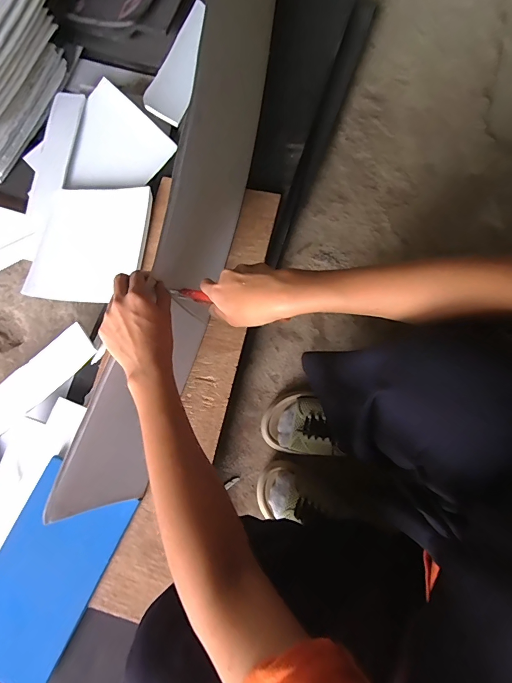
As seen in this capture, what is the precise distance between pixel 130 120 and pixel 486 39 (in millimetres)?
811

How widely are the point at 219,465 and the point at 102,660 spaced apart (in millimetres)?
317

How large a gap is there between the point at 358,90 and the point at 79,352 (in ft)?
2.513

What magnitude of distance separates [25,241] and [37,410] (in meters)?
0.348

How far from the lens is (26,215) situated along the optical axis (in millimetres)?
717

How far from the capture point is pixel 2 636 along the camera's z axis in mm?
505

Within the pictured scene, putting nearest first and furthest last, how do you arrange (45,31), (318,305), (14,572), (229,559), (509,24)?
(229,559) → (318,305) → (14,572) → (45,31) → (509,24)

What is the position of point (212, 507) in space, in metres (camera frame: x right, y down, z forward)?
(-0.035, 0.134, 0.295)

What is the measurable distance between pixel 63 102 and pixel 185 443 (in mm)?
748

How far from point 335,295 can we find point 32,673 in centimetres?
63.6

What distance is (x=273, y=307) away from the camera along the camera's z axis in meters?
0.335

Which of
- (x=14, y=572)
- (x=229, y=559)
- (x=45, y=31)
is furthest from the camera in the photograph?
(x=45, y=31)

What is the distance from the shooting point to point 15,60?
67.5 cm

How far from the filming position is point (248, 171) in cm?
65.1

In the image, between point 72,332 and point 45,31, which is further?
point 45,31

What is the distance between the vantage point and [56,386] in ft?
2.020

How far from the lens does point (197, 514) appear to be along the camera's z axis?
28.3 cm

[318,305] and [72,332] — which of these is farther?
[72,332]

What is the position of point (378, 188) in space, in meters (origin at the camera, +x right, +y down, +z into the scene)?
(0.244, -0.306, 0.728)

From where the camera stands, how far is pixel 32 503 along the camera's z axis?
21.97 inches

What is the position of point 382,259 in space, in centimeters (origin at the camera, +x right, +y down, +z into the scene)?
(24.4, -15.7, 70.1)

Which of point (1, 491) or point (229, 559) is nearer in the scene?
point (229, 559)

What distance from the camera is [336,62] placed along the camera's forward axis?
2.371 ft
